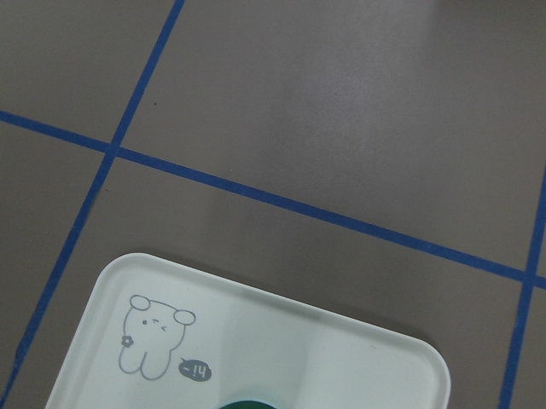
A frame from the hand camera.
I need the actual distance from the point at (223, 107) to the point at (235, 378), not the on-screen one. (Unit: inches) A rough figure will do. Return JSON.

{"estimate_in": 10}

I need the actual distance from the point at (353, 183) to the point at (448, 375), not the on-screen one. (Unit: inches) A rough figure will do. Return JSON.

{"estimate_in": 7}

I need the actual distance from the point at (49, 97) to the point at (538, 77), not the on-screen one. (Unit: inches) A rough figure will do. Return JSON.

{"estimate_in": 19}

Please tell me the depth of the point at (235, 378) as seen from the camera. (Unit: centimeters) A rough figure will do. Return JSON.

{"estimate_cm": 33}

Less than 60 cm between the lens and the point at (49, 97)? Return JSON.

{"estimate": true}

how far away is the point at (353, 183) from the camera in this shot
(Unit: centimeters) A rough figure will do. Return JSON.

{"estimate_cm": 37}

